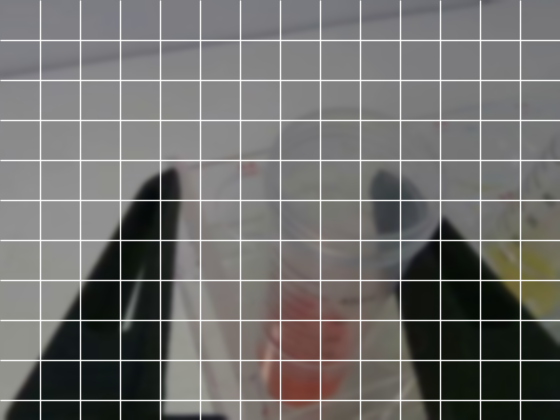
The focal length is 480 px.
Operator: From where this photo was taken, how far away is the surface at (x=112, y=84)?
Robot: 29.3 cm from the camera.
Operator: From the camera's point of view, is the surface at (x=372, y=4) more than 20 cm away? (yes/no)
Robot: yes
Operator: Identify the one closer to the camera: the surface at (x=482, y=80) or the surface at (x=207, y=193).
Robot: Should be the surface at (x=207, y=193).
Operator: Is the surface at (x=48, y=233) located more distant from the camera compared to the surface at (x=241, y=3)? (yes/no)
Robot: no
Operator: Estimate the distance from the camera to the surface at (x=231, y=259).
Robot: Looks like 22.1 cm.
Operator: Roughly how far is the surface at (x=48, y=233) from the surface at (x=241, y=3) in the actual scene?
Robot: They're about 19.8 cm apart.
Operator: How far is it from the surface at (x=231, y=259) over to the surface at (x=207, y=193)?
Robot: I'd say 4.2 cm.
